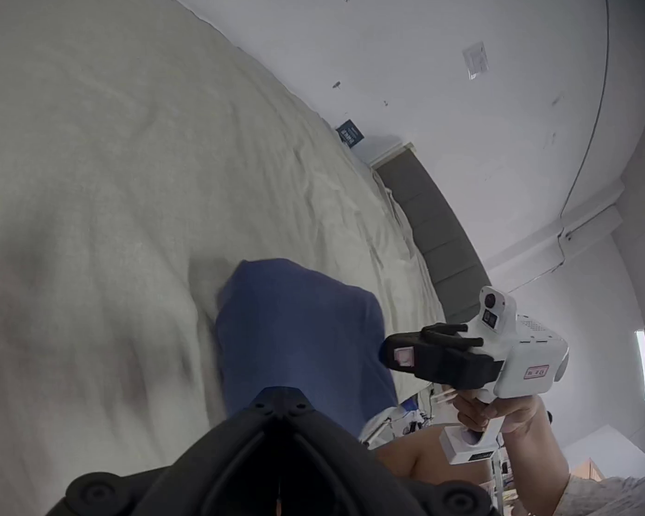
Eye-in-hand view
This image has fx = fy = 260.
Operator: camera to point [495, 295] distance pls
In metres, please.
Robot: 0.24 metres
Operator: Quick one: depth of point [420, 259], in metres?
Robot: 1.18 metres
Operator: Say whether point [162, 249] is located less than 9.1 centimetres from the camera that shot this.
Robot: Nope
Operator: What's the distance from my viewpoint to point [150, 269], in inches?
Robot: 6 inches
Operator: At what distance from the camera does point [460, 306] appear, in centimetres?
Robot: 107 centimetres
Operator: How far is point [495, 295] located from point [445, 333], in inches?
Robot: 3 inches
